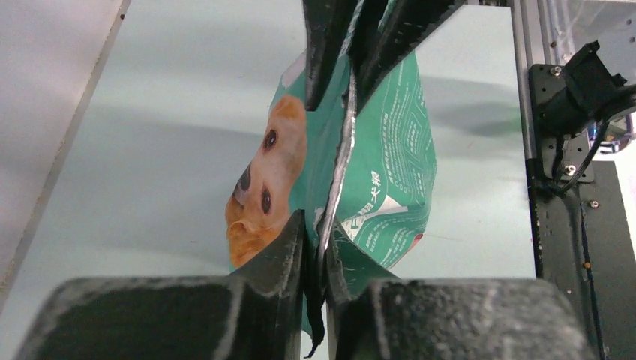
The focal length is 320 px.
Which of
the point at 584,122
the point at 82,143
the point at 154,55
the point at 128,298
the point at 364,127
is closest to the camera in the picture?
the point at 128,298

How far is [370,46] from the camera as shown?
11.2 centimetres

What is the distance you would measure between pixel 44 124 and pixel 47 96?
4.5 cm

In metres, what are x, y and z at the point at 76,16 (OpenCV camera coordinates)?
(-0.406, -0.275, 0.532)

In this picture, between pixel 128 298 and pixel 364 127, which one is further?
pixel 364 127

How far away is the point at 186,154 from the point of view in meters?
0.501

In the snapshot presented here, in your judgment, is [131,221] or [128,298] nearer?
[128,298]

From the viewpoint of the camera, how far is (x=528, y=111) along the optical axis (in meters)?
0.502

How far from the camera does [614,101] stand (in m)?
0.368

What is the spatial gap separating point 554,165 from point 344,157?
476mm

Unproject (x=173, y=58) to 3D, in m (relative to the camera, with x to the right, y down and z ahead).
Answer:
(-0.258, -0.215, 0.565)

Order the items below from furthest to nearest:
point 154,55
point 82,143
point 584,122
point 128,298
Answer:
1. point 154,55
2. point 82,143
3. point 584,122
4. point 128,298

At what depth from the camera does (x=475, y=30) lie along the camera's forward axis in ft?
1.847

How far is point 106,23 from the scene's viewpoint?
59.4 centimetres

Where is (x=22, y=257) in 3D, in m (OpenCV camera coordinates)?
(-0.427, 0.110, 0.458)

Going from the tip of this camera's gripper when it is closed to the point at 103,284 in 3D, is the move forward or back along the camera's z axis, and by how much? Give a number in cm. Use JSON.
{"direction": "back", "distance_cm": 11.5}

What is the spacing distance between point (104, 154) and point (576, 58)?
26.61 inches

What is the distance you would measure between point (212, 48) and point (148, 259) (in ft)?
1.211

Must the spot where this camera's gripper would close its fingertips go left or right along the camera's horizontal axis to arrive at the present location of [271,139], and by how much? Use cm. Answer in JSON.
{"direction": "left", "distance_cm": 2.8}

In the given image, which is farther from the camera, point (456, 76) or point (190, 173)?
point (456, 76)

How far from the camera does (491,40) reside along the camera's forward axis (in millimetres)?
554

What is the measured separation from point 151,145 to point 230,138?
0.415 ft

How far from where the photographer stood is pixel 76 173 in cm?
49.9

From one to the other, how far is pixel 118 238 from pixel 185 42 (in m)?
0.355

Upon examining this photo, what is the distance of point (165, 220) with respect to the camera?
0.467m

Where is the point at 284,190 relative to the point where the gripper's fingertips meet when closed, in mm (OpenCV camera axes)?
(-17, -12, 32)

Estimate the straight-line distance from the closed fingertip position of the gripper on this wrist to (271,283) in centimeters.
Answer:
7.6
